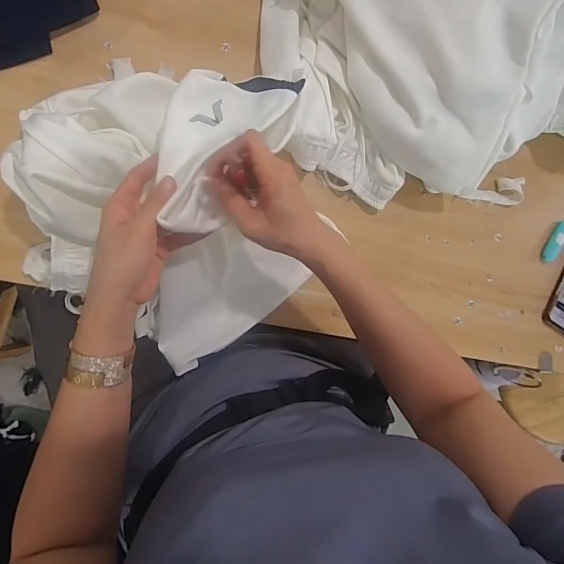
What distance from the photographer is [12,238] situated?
44.5 cm

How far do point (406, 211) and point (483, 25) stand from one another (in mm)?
239

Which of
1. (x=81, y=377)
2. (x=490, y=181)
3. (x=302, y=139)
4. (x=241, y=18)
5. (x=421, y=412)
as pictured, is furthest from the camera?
(x=490, y=181)

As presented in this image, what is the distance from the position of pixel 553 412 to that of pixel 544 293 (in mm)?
378

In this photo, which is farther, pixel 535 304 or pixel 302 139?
pixel 535 304

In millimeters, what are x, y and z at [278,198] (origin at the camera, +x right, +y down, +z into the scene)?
(-4, -70, 310)

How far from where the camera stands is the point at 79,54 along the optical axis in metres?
0.435

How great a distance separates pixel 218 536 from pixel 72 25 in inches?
21.05

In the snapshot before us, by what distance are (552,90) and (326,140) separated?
265mm

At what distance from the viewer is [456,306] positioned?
22.79 inches

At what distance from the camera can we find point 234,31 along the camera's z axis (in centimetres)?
47.5

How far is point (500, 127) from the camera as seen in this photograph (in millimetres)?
440

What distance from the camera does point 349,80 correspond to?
445 mm

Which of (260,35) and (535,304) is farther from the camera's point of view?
(535,304)

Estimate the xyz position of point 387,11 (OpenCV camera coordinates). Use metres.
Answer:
(0.115, -0.294, 0.390)

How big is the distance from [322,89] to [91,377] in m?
0.382

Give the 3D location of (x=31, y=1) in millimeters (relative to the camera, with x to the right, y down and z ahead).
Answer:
(-295, -328, 397)

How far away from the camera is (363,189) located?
51.7 cm

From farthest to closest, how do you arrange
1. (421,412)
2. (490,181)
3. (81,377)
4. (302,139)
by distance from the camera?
(490,181), (302,139), (421,412), (81,377)

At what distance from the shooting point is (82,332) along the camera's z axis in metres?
0.310

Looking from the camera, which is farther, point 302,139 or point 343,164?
point 343,164

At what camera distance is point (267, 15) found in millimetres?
463

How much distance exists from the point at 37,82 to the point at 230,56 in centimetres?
24.2
